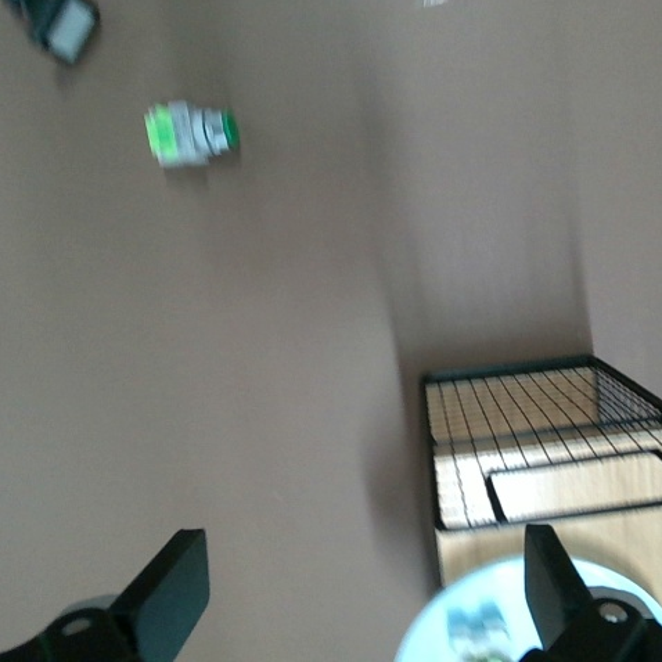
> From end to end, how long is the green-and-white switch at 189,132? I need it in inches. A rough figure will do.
3 in
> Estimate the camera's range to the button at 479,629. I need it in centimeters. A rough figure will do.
33 cm
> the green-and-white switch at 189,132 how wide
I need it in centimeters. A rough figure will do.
5 cm
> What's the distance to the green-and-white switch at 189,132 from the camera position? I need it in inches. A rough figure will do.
16 in
